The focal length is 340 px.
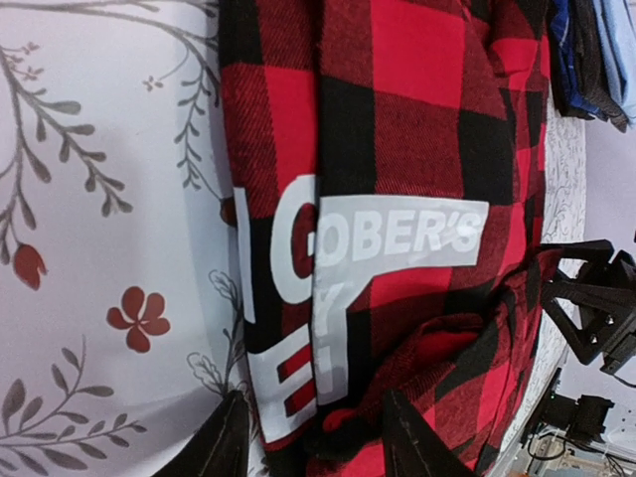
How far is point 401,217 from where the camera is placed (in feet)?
0.372

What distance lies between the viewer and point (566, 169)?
1.156 feet

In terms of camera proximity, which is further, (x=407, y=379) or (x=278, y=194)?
(x=407, y=379)

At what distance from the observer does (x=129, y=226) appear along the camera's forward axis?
7.3 centimetres

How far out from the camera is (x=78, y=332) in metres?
0.066

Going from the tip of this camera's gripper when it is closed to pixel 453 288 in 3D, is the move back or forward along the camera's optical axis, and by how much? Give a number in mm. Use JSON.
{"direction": "forward", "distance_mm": 37}

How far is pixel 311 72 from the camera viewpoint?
0.084 m

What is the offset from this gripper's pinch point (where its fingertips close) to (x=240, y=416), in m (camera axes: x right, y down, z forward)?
(-0.021, 0.000, -0.009)

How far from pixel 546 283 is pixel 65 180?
0.273m

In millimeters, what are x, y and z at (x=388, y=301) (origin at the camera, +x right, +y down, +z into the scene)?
(26, 24, 118)

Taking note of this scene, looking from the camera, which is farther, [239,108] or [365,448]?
[365,448]

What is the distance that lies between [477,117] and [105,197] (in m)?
0.126

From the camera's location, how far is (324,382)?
0.105m

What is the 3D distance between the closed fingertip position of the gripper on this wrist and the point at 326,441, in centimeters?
1.6

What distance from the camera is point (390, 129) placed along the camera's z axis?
104 millimetres

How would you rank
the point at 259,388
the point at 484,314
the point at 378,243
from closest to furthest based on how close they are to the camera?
the point at 259,388
the point at 378,243
the point at 484,314

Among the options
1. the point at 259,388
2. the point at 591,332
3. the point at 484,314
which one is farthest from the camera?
the point at 591,332

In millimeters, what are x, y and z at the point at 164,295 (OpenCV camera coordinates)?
(-39, 16, 80)

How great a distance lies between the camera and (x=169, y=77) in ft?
0.242

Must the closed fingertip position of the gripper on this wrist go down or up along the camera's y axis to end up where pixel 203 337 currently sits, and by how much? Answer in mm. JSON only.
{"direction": "up", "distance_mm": 23}

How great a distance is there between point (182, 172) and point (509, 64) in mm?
184

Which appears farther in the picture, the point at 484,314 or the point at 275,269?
the point at 484,314

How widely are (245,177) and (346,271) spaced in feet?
0.147

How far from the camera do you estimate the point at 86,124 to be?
0.063 m

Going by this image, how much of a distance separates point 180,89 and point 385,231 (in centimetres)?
7.6

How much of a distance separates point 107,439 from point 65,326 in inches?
1.43

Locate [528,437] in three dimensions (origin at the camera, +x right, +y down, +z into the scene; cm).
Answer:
(39.2, 37.4, 46.0)
